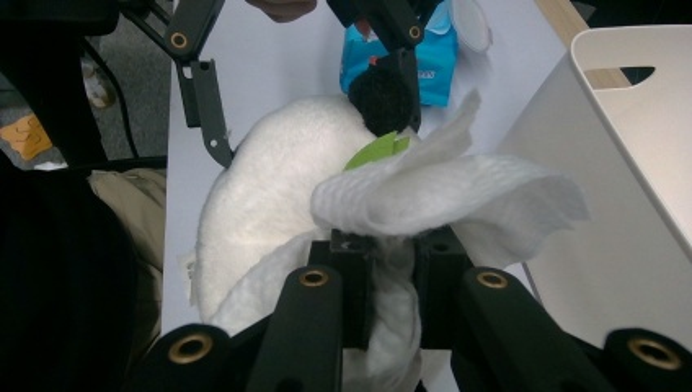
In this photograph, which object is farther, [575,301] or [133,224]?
[133,224]

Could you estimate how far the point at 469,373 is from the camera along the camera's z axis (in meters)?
0.068

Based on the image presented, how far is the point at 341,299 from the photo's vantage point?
0.066 meters

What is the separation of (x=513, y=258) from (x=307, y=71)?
354 mm

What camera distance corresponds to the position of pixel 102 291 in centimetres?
34.1

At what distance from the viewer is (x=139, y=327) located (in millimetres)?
370

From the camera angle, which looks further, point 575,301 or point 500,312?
point 575,301

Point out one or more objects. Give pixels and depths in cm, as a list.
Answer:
- black ear (382, 98): 16.0 cm
- white wipe (446, 204): 8.5 cm

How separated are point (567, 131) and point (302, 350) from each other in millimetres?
263

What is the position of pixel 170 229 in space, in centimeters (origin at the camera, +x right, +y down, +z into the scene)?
(-15.2, 2.9, 30.6)

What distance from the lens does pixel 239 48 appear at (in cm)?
41.7

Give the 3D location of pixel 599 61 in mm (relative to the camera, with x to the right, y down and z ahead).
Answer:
(202, -107, 279)

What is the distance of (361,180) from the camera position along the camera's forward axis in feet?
0.286

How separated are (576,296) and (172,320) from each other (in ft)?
1.001

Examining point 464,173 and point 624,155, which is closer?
point 464,173

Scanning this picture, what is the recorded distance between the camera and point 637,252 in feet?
0.682

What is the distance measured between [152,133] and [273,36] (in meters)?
0.898

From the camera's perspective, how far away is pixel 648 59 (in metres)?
0.292
